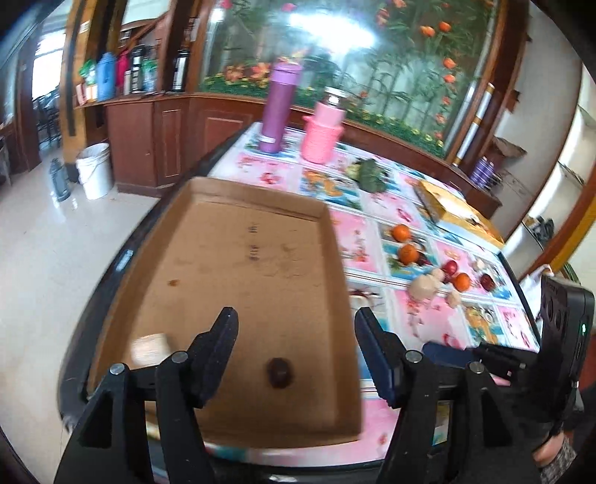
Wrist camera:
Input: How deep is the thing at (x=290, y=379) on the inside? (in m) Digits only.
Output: 0.030
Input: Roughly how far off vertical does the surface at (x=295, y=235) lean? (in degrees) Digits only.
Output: 88
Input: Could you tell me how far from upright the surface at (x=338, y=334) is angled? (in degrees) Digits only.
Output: 12
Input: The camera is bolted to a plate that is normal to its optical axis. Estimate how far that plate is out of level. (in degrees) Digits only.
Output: 49
